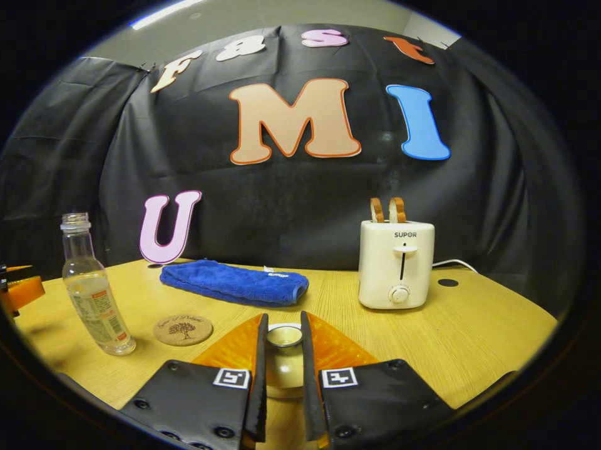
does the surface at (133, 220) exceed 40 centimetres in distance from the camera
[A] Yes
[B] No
[A] Yes
